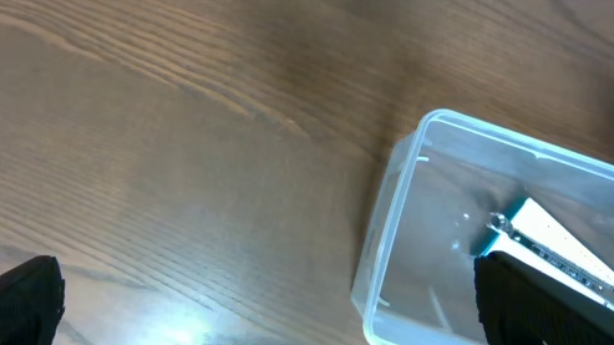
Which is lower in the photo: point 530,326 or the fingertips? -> point 530,326
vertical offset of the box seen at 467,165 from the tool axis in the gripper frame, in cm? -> down by 13.8
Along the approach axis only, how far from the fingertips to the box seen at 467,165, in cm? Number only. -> 27.6
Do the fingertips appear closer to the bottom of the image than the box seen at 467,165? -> yes
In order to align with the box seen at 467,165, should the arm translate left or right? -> right
